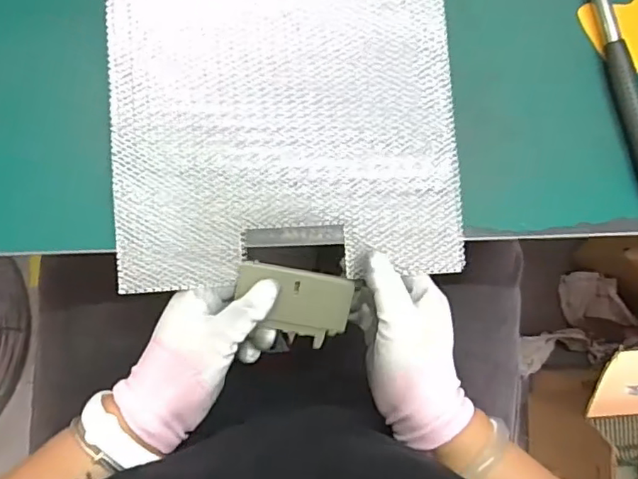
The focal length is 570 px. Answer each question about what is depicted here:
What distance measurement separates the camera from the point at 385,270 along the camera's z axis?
1.324 feet

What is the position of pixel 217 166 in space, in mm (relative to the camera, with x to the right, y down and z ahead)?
(-73, -52, 404)

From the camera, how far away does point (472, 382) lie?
57.7cm

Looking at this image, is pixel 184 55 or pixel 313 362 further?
pixel 313 362

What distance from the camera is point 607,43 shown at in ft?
1.46

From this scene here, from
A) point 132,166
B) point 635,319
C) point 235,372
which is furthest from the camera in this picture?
point 635,319

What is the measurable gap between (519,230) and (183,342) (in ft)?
0.88

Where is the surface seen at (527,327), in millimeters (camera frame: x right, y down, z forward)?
(436, 183, 1183)

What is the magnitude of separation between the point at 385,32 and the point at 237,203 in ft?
0.56

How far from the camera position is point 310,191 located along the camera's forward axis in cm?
41.5

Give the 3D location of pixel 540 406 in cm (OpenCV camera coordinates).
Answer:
(37.9, 28.6, 97.1)

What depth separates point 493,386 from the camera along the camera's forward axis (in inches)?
23.14

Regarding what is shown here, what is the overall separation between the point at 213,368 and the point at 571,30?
38.5cm

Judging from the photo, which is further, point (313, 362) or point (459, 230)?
point (313, 362)

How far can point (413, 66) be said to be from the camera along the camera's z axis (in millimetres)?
427

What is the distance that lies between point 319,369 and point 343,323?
147mm

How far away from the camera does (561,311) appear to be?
46.64 inches

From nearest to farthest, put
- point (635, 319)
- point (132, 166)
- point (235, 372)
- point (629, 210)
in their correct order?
point (132, 166) < point (629, 210) < point (235, 372) < point (635, 319)

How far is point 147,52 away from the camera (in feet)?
1.30

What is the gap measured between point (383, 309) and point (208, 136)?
0.568ft

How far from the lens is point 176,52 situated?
0.40 m

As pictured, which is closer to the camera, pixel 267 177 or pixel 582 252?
pixel 267 177

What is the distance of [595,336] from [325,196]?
989 millimetres
